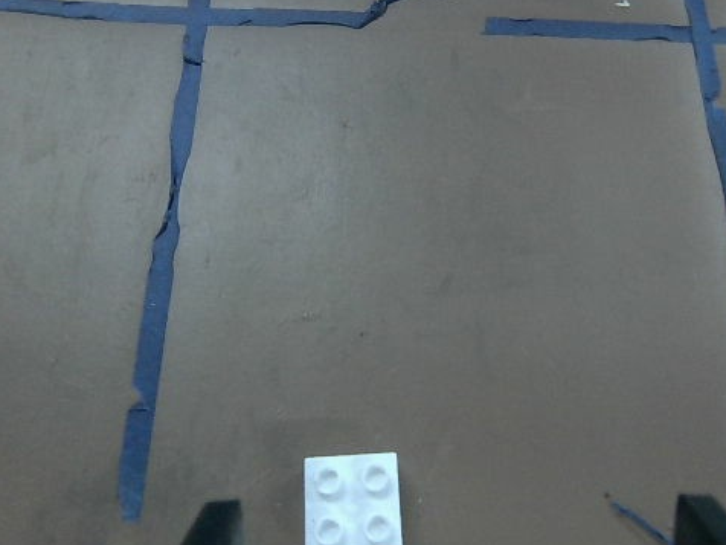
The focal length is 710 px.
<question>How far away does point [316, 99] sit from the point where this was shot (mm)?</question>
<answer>320 millimeters.</answer>
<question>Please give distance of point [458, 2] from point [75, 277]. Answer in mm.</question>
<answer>I'd say 214 millimeters.</answer>
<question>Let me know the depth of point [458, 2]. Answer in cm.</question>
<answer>Approximately 34.0 centimeters.</answer>
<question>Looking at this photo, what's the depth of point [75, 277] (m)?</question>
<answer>I'd estimate 0.291 meters.</answer>
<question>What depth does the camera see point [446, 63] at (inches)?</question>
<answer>It's about 12.9 inches away.</answer>
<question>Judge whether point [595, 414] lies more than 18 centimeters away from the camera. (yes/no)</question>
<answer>Yes.</answer>
